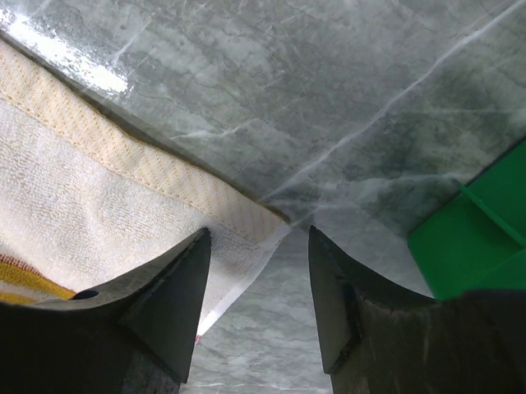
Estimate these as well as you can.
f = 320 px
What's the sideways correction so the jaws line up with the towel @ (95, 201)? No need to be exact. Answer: left: 3 inches
